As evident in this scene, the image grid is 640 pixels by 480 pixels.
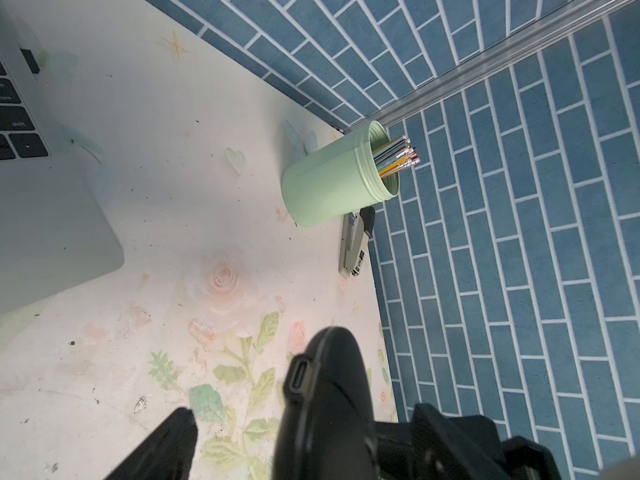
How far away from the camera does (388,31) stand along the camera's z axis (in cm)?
46.4

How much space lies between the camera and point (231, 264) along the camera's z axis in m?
0.33

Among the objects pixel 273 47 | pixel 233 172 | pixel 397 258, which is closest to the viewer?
pixel 233 172

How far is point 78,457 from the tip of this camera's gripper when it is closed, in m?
0.21

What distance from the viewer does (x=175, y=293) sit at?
0.862 feet

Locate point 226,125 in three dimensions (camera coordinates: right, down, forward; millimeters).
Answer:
(-129, -143, 367)

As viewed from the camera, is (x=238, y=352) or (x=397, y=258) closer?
(x=238, y=352)

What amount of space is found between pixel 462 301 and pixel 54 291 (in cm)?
65.8

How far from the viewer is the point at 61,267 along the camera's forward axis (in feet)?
0.62

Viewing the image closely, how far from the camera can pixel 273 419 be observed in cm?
33.5

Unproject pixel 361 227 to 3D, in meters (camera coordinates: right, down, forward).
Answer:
(0.080, -0.021, 0.550)

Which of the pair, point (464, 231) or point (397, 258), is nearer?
point (464, 231)

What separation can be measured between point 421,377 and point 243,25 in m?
0.73

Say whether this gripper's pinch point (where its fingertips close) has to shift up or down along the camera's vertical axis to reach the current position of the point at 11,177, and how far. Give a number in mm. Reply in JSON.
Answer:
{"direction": "up", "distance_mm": 99}

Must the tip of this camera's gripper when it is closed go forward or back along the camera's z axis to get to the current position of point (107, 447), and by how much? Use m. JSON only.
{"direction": "forward", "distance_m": 0.099}

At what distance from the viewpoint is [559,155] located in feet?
1.70

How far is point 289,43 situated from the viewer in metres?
0.44

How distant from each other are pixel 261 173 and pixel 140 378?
284mm

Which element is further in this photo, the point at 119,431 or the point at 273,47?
the point at 273,47

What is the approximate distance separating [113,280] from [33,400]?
9.0cm

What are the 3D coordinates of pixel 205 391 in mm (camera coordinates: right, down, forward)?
(-121, 149, 268)

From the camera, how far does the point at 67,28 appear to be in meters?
0.24

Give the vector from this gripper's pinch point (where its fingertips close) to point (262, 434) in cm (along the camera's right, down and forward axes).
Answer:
(-6.6, 17.0, 22.7)

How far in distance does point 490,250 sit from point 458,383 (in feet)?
0.92

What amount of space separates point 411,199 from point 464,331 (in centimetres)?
29.9

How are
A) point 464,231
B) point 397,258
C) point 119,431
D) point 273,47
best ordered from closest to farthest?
point 119,431 < point 273,47 < point 464,231 < point 397,258

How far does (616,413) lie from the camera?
0.47 metres
